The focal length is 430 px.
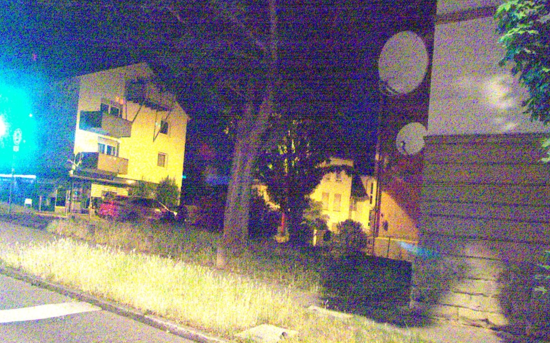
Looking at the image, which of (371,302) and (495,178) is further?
(371,302)

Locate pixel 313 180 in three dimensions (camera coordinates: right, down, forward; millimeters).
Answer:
(1897, 440, 21704)

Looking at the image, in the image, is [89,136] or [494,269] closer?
[494,269]

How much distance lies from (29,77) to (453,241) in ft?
119

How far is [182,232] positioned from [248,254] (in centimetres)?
459

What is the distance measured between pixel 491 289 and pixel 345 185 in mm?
36271

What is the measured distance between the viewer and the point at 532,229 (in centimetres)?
652

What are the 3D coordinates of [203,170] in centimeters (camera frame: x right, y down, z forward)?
(-1172, -16, 7070)

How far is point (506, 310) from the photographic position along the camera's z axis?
6454 mm

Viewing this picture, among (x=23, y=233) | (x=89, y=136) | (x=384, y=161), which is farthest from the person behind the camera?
(x=89, y=136)

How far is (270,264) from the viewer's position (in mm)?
10518

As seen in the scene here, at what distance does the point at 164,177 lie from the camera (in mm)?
36429

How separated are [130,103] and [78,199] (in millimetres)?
8017

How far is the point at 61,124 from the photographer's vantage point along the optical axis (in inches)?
1190

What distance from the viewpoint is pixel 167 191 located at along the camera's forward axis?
32217 millimetres

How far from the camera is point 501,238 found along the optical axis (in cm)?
669

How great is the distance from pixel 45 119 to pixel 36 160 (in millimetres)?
2923

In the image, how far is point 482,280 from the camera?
21.9 ft

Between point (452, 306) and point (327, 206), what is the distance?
34959 mm

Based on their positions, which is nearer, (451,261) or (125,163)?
(451,261)

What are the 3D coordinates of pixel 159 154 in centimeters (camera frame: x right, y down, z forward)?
(-967, -130, 3603)

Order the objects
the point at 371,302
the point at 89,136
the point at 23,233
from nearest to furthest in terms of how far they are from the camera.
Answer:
the point at 371,302, the point at 23,233, the point at 89,136

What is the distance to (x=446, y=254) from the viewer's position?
706cm
